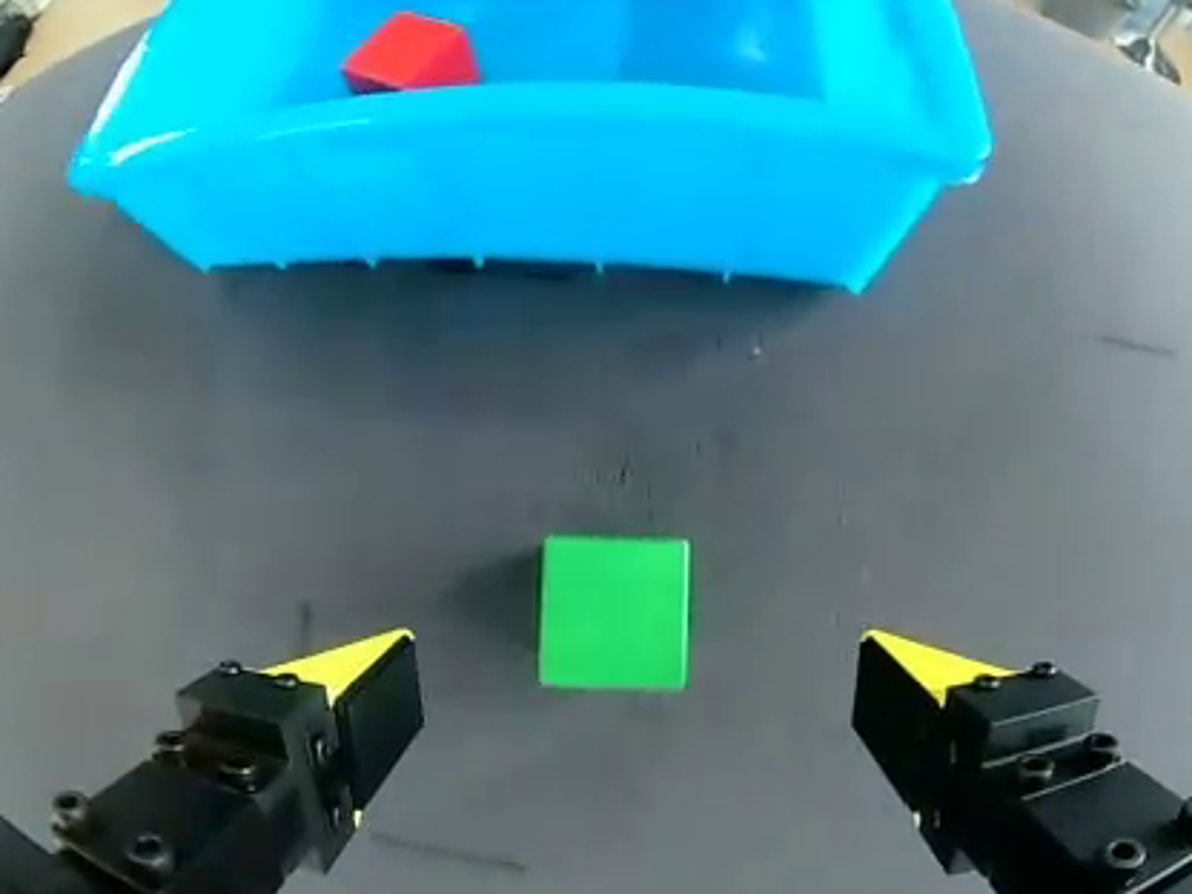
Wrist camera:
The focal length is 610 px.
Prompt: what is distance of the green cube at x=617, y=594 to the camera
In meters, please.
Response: The camera is 0.116 m from the green cube at x=617, y=594.

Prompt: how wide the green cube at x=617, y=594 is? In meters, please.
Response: Maybe 0.029 m.

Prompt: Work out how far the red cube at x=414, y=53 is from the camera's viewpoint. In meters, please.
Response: The camera is 0.144 m from the red cube at x=414, y=53.

